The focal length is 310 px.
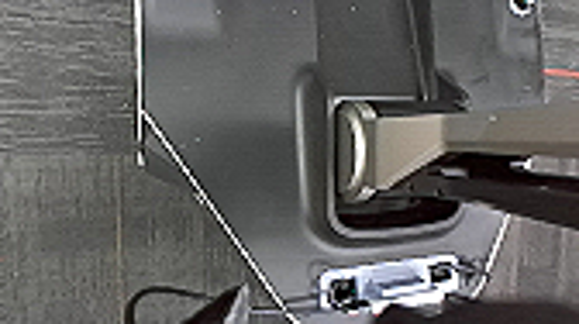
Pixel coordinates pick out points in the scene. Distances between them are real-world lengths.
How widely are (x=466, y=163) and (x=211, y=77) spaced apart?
0.295 m

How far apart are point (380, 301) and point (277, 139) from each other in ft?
0.825

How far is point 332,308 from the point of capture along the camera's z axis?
1.345 ft

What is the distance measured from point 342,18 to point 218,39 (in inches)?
7.97

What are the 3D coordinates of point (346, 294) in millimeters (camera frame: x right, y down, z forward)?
(82, 168, 418)

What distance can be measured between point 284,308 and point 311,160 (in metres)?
0.194

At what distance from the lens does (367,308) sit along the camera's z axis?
400 millimetres

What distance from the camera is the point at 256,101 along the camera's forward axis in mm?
393

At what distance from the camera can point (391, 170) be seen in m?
0.316

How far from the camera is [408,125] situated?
29.9 cm

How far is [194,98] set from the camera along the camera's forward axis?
1.225ft

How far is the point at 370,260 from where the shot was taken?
1.412ft

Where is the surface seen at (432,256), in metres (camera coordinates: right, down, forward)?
(0.219, 0.128, 0.458)

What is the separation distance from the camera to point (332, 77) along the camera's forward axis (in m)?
0.452

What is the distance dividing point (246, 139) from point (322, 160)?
98mm

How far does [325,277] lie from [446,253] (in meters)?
0.199

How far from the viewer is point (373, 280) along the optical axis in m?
0.427

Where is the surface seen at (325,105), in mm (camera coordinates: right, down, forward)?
(49, -80, 377)
